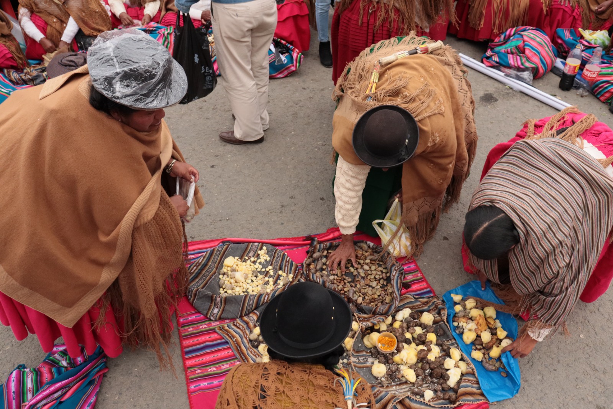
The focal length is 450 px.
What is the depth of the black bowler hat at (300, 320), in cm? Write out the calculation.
Edges: (260, 320), (352, 320)
True size ≈ 35.4 cm
Size in the image = 352 - 260 = 92 px
Distance from the camera = focal length · true size / size in the image = 450 · 35.4 / 92 = 173.2 cm
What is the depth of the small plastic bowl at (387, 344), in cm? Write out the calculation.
Edges: (386, 331), (386, 353)
True size ≈ 12.5 cm
Size in the image = 353 - 331 = 22 px
Distance from the camera = focal length · true size / size in the image = 450 · 12.5 / 22 = 255.7 cm
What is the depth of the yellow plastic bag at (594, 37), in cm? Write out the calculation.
Edges: (582, 36), (610, 38)
True size ≈ 33.7 cm
Size in the image = √((610 - 582)² + (38 - 36)²) = 28 px
Distance from the camera = focal length · true size / size in the image = 450 · 33.7 / 28 = 541.6 cm
